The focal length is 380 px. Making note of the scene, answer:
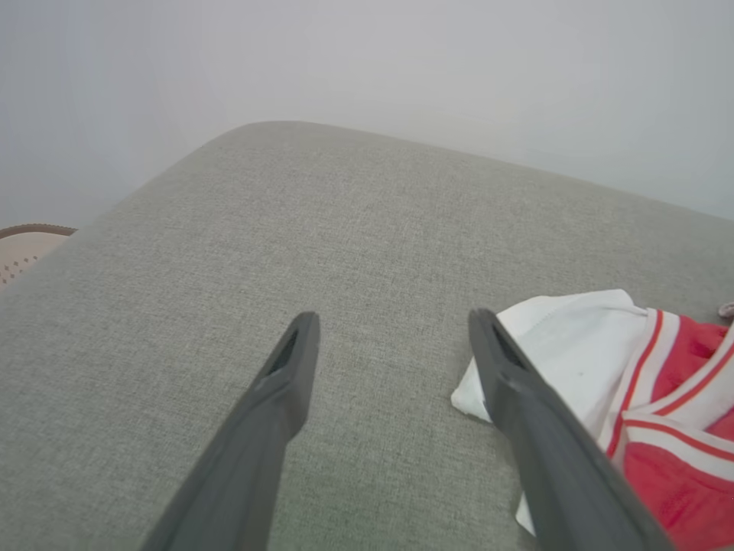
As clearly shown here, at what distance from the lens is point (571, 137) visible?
19.60 inches

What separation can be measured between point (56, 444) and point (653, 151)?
2.192 ft

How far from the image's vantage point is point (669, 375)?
0.183 m

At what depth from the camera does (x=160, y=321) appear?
8.68 inches

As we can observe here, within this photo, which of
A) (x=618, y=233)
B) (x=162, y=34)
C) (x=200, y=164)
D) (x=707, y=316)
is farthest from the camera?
(x=162, y=34)

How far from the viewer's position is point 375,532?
0.505 feet

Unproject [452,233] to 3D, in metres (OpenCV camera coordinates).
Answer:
(0.066, -0.033, 0.282)

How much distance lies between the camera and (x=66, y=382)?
19.5cm

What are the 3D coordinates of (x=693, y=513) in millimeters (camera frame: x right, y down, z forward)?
(132, 97, 137)

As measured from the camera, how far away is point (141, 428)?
0.585ft

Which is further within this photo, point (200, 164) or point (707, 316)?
point (200, 164)

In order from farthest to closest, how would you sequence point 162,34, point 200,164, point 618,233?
point 162,34 → point 200,164 → point 618,233

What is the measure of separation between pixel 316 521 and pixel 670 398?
0.581 ft

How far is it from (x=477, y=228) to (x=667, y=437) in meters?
0.181

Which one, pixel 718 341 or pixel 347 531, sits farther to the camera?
pixel 718 341

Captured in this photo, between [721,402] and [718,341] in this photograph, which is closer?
[721,402]

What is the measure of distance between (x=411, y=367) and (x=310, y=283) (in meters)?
0.084

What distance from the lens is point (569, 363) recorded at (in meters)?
0.188

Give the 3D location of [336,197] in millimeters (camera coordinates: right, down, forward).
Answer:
(-25, -65, 316)

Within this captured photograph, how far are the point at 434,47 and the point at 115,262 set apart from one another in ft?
1.440

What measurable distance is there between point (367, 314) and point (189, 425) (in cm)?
10.3

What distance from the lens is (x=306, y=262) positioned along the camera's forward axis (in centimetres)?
25.3

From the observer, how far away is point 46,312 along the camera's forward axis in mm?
229
